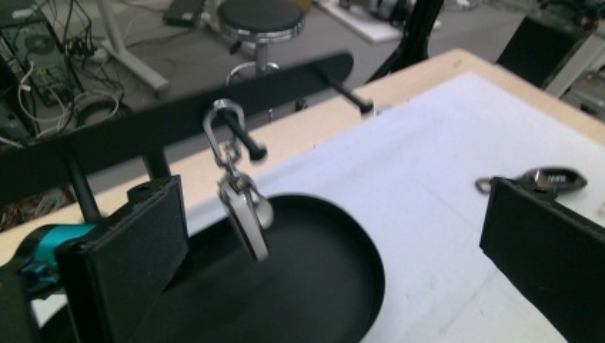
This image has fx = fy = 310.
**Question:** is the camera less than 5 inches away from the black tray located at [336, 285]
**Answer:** No

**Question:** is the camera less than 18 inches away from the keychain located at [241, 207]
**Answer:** Yes

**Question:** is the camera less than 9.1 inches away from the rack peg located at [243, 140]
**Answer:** Yes

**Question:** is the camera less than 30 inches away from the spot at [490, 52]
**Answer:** No

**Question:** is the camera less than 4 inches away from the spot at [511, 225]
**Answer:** Yes

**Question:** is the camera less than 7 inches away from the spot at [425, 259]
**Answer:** No

